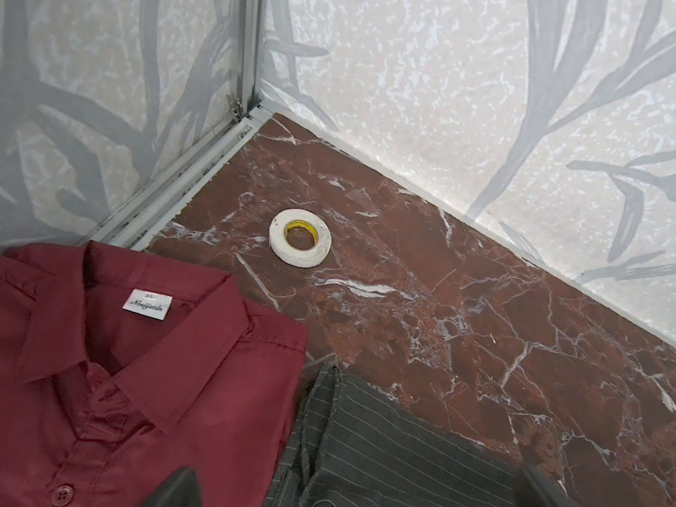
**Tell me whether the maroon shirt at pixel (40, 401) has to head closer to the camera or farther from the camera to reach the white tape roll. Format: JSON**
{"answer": "farther"}

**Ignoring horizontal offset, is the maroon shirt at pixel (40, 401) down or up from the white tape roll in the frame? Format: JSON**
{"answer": "down"}

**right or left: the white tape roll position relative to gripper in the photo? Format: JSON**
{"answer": "left"}

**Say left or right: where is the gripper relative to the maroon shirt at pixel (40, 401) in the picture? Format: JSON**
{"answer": "right"}

